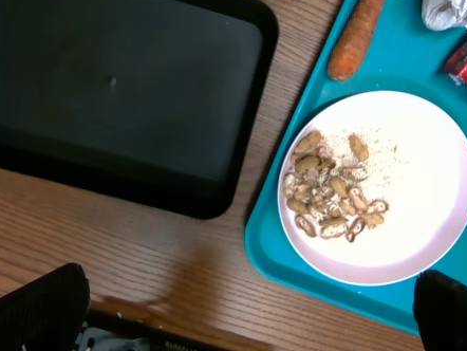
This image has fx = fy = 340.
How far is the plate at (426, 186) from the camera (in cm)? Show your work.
Physical size: about 18.9 cm
Opposite edges: (377, 92), (377, 284)
Size in pixels = 284 - 92 = 192 px
Distance from the camera = focal length * physical size / size in pixels = 340 * 18.9 / 192 = 33.5 cm
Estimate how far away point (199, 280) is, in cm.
34.8
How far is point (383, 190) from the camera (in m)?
0.330
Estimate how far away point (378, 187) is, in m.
0.329
